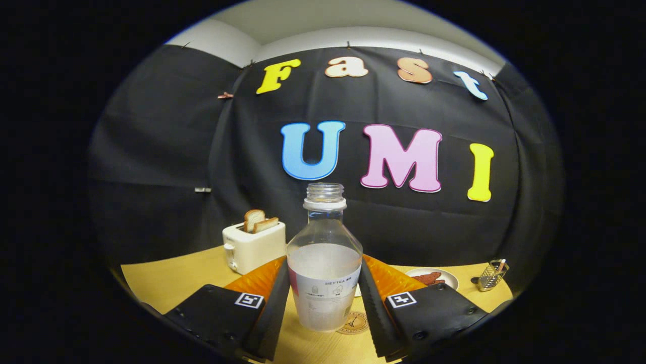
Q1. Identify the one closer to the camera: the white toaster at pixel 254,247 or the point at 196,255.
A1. the white toaster at pixel 254,247

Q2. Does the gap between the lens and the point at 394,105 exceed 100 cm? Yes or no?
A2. no

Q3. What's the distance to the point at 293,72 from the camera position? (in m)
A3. 0.752 m

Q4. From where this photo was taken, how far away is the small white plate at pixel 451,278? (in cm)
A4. 33.6 cm

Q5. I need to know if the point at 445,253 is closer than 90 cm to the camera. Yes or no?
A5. yes

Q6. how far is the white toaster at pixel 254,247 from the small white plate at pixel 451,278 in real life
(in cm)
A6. 61.6 cm

